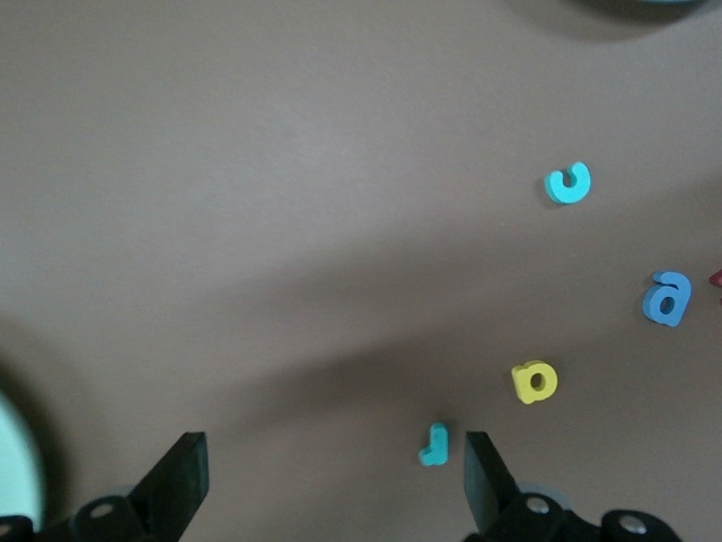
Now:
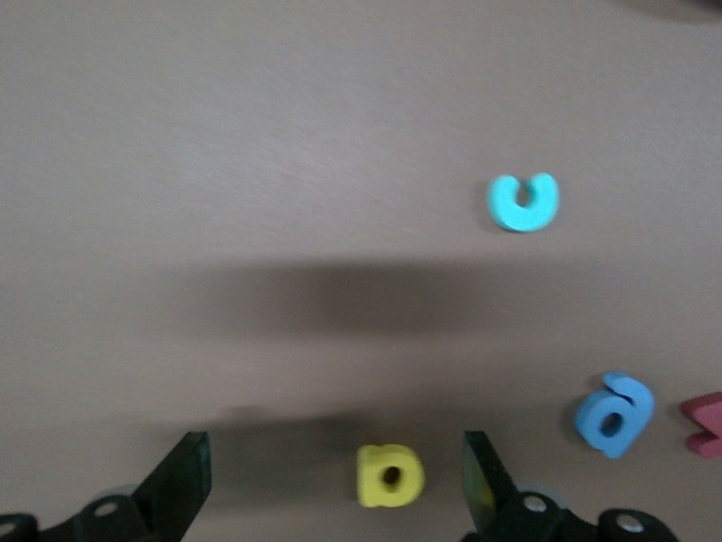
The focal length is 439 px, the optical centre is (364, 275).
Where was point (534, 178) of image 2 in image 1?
[571, 167]
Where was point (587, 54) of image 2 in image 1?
[581, 78]
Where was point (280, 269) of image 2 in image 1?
[430, 272]
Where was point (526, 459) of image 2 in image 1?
[617, 344]
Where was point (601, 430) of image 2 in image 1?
[661, 311]
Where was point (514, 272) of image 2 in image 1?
[575, 228]
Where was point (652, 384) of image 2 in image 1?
[686, 271]
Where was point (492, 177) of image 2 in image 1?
[545, 174]
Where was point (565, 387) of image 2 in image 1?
[629, 291]
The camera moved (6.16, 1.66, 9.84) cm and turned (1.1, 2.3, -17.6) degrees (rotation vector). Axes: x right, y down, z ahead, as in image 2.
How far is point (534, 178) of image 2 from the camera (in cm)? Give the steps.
In image 1: (571, 167)
Lens distortion: small
With the camera's turn undone = (571, 167) rotated by (-1.1, -2.3, 17.6) degrees = (570, 241)
Shift in y = 241 − 178 = 63 px
Pixels from centre = 241 − 275 = -34 px
Depth = (focal length × move down − pixels from centre × move ahead) / shift = (439 × 1.66 − (-34) × 9.84) / 63 = (728.74 − (-334.56)) / 63 = 1063.3 / 63 = 16.9 cm
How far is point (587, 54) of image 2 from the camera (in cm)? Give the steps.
In image 1: (581, 78)
Lens distortion: small
With the camera's turn undone = (581, 78) rotated by (-1.1, -2.3, 17.6) degrees = (605, 162)
Shift in y = 162 − 54 = 108 px
Pixels from centre = 162 − 275 = -113 px
Depth = (focal length × move down − pixels from centre × move ahead) / shift = (439 × 1.66 − (-113) × 9.84) / 108 = (728.74 − (-1111.92)) / 108 = 1840.66 / 108 = 17.0 cm
